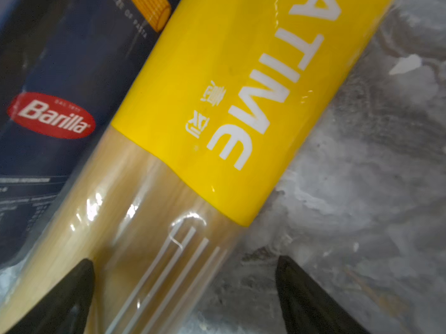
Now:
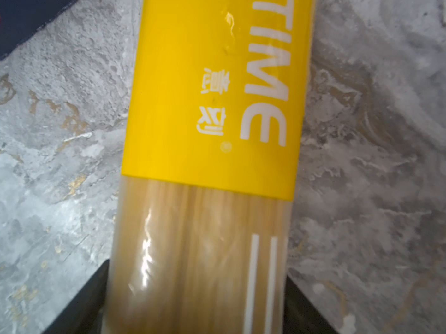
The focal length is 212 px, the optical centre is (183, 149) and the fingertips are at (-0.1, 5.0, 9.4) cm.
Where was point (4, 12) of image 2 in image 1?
[97, 118]
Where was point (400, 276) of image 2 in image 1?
out of view
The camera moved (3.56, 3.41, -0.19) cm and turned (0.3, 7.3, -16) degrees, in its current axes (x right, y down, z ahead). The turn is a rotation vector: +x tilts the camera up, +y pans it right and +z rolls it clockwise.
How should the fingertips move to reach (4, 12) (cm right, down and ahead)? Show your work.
Same point in image 1: (97, 118)
Lens distortion: small
With the camera's turn undone = (97, 118) rotated by (-0.3, -7.3, 16) degrees = (77, 90)
Parallax in y = 90 - 12 = 78 px
Pixels from centre = 90 - 149 = -59 px
Depth = (focal length * move down - pixels from centre * move ahead) / parallax = (212 * 3.41 - (-59) * (-0.19)) / 78 = (722.92 - 11.21) / 78 = 711.71 / 78 = 9.1 cm
Right of the camera ~ -7.7 cm
Down from the camera ~ -5.5 cm
From the fingertips = (right, down, depth) - fingertips = (-7.7, -5.5, 9.1) - (-0.1, 5.0, 9.4) = (-7.6, -10.5, -0.3) cm
Between the fingers? no
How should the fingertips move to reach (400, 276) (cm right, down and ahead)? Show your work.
Same point in image 1: out of view, so can't triangulate
Depth ~ 9.5 cm
Right of the camera ~ 9.8 cm
Down from the camera ~ 5.4 cm
From the fingertips = (right, down, depth) - fingertips = (9.8, 5.4, 9.5) - (-0.1, 5.0, 9.4) = (9.9, 0.4, 0.1) cm
Between the fingers? no
